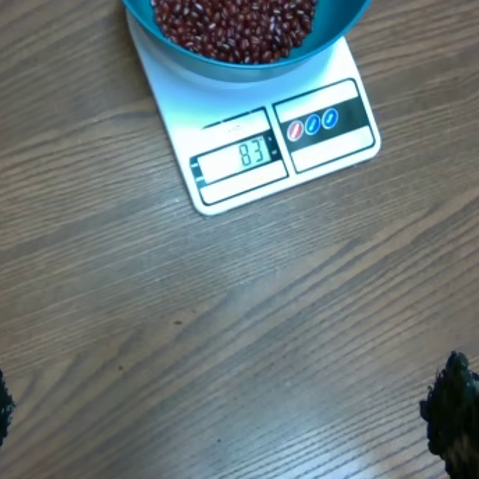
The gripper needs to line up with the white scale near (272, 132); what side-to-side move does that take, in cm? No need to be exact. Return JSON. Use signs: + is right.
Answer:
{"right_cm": 3}
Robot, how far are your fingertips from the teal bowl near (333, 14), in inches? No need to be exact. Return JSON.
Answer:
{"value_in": 11}
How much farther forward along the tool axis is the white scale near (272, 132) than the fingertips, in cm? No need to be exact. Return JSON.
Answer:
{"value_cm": 26}
